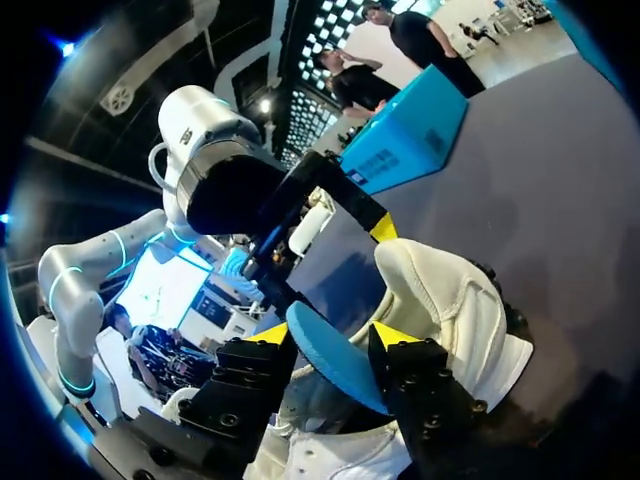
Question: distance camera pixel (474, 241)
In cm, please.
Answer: 19.2 cm

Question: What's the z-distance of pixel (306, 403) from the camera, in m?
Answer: 0.117 m

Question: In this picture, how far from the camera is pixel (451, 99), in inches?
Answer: 13.8 in

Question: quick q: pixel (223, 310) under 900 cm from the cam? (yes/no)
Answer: Yes

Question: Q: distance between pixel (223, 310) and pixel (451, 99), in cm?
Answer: 474.9 cm

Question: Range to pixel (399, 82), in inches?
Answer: 132.4 in

